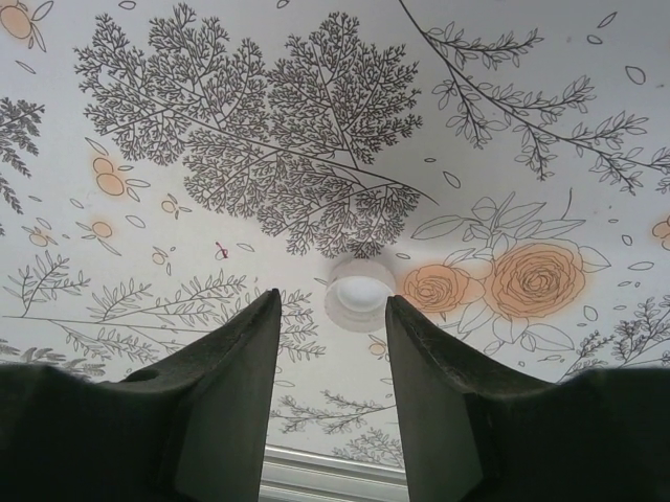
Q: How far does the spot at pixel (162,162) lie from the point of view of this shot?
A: 15.9 cm
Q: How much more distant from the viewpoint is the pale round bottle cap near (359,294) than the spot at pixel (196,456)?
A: 11.9 cm
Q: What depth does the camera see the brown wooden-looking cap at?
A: I can't spot any brown wooden-looking cap.
